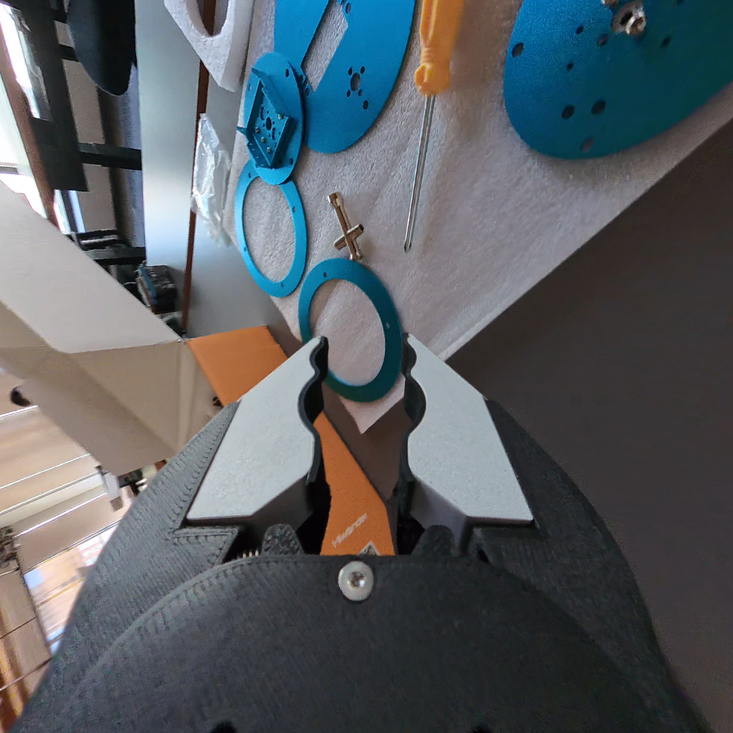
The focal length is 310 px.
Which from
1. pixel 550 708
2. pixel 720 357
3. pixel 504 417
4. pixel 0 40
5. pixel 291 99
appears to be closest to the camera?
pixel 550 708

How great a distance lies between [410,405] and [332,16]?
0.233m

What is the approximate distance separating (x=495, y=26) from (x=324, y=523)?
31.6 cm

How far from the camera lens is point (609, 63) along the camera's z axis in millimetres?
109

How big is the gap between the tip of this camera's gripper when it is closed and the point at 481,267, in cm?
7.4

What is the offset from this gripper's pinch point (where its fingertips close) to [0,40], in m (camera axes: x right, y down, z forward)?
(-0.841, -0.734, 0.554)

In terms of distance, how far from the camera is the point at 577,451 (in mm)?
162

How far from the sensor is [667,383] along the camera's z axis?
129 mm

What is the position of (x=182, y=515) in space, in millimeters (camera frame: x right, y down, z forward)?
(-38, 31, 64)

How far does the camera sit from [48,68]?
0.828 meters

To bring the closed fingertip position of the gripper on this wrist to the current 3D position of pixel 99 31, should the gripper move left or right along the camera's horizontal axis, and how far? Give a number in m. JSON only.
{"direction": "left", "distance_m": 0.858}

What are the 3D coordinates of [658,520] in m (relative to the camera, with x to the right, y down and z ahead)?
(0.138, 0.073, 0.146)

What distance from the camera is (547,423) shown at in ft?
0.550

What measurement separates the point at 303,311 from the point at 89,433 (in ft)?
1.501

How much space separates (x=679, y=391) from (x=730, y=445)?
26mm

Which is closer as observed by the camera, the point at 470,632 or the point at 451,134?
the point at 470,632

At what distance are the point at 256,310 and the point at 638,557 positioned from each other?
0.372 metres

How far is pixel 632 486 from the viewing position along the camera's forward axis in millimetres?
149

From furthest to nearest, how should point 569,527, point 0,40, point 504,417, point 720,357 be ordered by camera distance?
point 0,40
point 720,357
point 504,417
point 569,527

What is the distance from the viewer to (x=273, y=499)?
0.066 metres

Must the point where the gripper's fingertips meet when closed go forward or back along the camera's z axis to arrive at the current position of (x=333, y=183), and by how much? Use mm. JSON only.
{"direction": "forward", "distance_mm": 65}

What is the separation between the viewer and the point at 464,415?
88 millimetres

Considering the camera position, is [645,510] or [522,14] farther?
[645,510]

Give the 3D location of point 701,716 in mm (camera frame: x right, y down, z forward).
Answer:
(173, 181, 159)

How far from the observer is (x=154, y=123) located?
1.302ft

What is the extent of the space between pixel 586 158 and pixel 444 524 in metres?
0.149

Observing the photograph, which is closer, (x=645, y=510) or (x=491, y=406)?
(x=491, y=406)
